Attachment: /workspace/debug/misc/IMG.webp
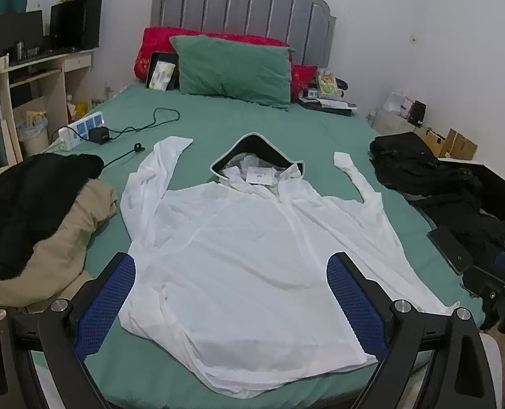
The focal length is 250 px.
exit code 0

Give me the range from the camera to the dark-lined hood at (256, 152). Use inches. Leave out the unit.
25.4

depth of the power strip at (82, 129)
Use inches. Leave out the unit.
23.9

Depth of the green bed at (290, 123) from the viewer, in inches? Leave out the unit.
42.0

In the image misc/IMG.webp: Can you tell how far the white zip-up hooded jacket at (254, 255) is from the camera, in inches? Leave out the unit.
16.4

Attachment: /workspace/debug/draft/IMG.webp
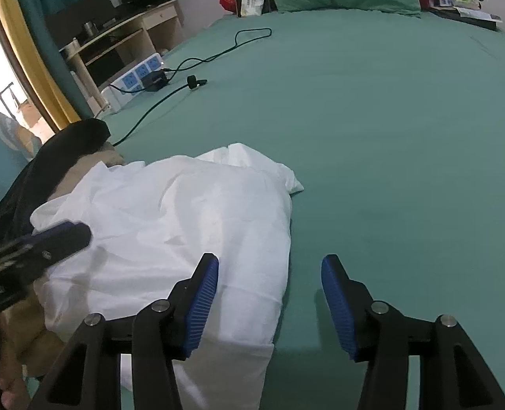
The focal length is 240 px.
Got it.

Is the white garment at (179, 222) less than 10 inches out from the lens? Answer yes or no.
Yes.

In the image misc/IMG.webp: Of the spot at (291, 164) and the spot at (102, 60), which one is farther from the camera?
spot at (102, 60)

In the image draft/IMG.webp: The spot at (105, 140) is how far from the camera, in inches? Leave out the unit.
11.0

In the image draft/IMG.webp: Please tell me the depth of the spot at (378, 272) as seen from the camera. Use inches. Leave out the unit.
5.7

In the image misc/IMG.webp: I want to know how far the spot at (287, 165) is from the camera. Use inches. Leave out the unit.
25.0

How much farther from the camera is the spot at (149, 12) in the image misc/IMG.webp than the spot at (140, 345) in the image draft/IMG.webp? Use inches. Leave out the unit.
50.0

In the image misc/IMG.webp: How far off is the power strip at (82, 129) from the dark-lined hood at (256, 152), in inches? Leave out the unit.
21.5

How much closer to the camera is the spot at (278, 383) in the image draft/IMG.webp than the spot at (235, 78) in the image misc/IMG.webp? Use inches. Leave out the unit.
41.6

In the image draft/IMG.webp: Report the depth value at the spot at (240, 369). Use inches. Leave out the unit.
4.1

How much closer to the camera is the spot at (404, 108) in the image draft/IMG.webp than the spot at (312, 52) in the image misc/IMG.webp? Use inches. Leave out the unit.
57.1

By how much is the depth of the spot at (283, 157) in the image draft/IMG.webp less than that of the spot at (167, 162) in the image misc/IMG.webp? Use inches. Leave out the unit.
14.4

